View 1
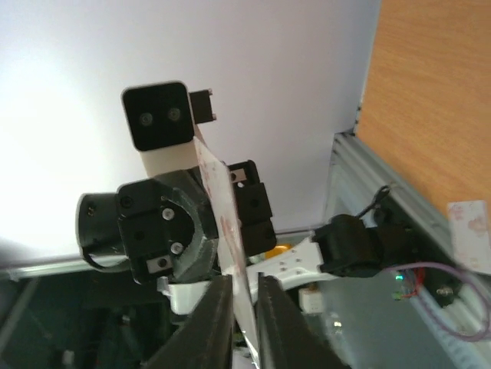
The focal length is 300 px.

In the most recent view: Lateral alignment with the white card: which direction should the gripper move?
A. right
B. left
A
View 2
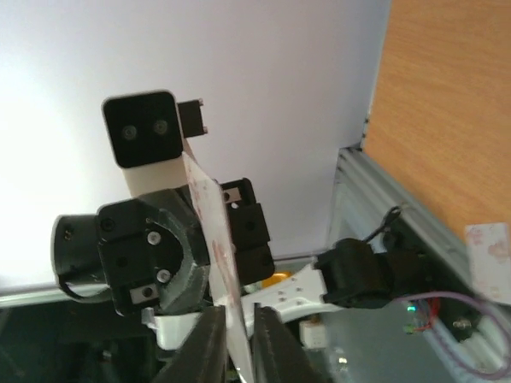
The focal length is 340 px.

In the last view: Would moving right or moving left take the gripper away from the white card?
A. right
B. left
B
